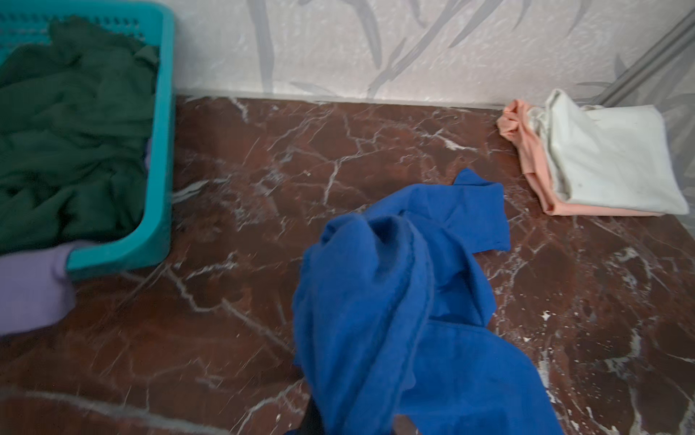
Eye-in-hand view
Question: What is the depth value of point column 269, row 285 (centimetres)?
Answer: 29cm

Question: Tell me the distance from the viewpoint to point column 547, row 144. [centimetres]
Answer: 44cm

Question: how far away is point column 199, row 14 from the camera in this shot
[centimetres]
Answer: 35cm

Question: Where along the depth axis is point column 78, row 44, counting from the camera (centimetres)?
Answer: 29cm

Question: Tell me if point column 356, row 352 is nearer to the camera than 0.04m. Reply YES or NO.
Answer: NO

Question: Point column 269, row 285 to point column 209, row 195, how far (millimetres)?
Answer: 145mm

